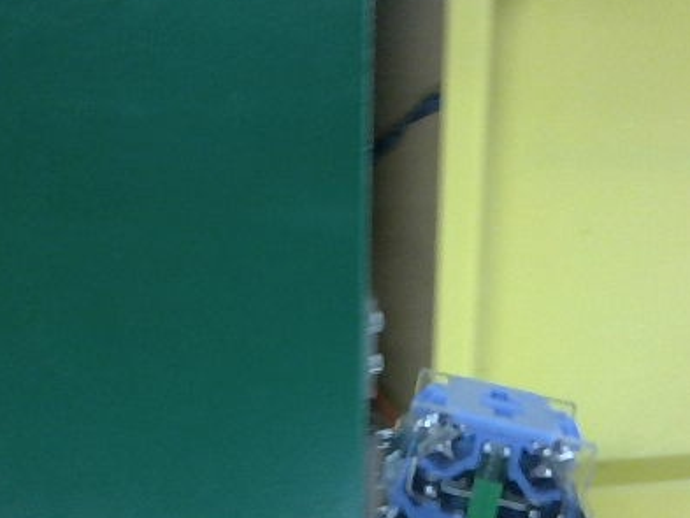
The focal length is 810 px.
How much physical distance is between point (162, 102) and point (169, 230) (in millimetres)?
36

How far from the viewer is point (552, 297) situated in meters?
0.321

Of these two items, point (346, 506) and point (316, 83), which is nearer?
point (316, 83)

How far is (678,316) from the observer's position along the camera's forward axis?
32.5 cm

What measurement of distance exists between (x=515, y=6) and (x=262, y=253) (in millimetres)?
133

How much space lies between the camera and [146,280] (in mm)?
243

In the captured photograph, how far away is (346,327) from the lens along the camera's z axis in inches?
9.87

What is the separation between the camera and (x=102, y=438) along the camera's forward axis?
9.97 inches

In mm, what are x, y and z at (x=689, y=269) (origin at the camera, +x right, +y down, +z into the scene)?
(140, 4, 321)

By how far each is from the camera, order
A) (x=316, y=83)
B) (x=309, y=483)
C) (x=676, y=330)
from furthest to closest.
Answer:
(x=676, y=330) > (x=309, y=483) > (x=316, y=83)

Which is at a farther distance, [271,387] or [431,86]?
[431,86]

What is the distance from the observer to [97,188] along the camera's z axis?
0.777ft

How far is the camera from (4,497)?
0.837 feet

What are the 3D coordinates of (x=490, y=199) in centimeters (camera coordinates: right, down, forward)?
(5.6, -2.3, 31.0)

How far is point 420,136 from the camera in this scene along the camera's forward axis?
308 mm

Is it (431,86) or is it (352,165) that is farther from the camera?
(431,86)

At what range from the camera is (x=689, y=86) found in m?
0.304

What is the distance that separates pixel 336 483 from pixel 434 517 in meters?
0.127

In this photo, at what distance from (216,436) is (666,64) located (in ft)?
0.695

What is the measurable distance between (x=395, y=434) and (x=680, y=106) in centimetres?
21.9

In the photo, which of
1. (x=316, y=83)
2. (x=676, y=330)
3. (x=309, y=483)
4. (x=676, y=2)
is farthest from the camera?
(x=676, y=330)

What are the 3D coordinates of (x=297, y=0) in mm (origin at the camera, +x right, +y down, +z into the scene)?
(-13, -71, 229)

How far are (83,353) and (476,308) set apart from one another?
5.39 inches
